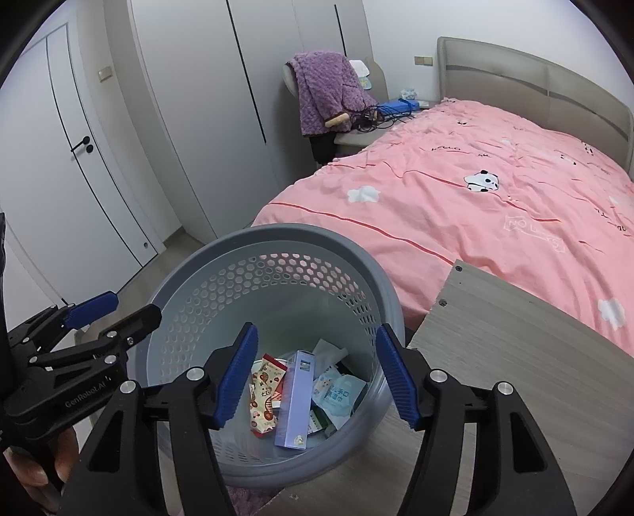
What depth would a depth sensor at the camera report for point column 143, row 367? No need to be exact.
The picture puts point column 143, row 367 at a depth of 7 inches.
Hey, which is nearer the camera, point column 237, row 363 or point column 259, row 202?
Comparing point column 237, row 363 and point column 259, row 202, the smaller distance from the camera belongs to point column 237, row 363.
For this image, determine the depth of point column 263, row 345. No need to be exact.
The range from the camera to point column 263, row 345 is 15 inches.
what depth is point column 180, row 357 at
No need to be exact.
The z-distance from the camera to point column 180, row 357 is 10 inches.
Point column 421, row 189 is how far from point column 352, row 230? No need to be exact.
Point column 352, row 230 and point column 421, row 189 sit about 7 inches from each other.
Estimate how far from the lens point column 421, row 189 is. No need to be exact.
Point column 421, row 189 appears at a camera distance of 18 inches.
How far is point column 352, row 230 from me, looking through this camera? No need to be exact.
From the viewpoint of this photo, point column 352, row 230 is 16 inches away.
